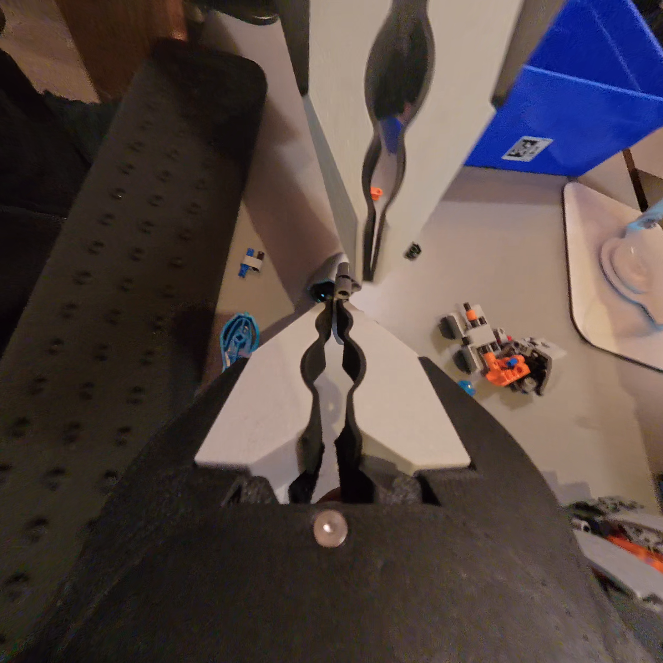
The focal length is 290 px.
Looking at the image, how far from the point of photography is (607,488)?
24.7cm

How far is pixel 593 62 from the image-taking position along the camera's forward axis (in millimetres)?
357

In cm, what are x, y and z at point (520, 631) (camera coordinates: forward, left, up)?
(3.9, -2.6, -4.1)

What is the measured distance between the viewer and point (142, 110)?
21.9cm

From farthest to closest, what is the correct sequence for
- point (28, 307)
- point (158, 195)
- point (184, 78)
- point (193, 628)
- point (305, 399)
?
point (184, 78)
point (158, 195)
point (28, 307)
point (305, 399)
point (193, 628)

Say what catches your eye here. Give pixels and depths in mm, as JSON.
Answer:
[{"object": "blue bin", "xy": [584, 99], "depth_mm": 255}]

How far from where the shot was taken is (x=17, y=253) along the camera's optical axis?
0.204 metres

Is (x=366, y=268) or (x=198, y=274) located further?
(x=198, y=274)

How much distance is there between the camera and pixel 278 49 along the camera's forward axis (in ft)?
1.003

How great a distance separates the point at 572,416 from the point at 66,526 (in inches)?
14.52

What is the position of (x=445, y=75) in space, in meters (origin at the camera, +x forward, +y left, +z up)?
(0.083, -0.033, 0.075)

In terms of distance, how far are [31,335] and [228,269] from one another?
0.116m

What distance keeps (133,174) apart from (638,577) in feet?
1.176

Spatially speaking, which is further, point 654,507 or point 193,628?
point 654,507

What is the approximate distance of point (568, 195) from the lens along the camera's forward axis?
0.354 m

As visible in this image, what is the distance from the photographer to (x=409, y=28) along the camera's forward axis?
0.309 ft

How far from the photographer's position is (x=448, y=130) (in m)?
0.087

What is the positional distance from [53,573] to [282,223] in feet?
0.809
